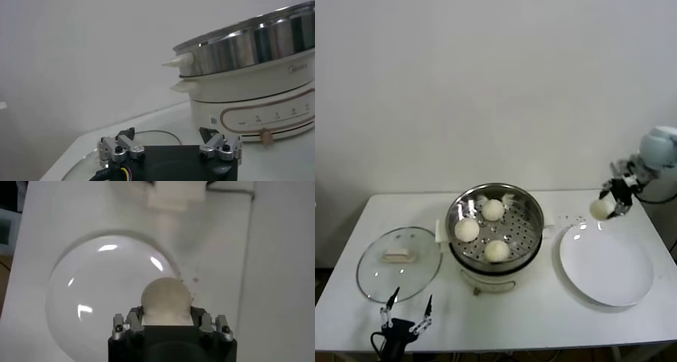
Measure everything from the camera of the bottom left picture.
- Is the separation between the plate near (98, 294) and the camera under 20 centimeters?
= Nope
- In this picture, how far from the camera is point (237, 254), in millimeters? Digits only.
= 478
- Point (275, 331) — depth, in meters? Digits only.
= 0.384
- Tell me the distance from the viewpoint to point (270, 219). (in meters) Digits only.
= 0.432
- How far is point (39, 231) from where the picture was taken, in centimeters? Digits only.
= 37.3
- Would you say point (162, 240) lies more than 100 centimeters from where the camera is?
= Nope
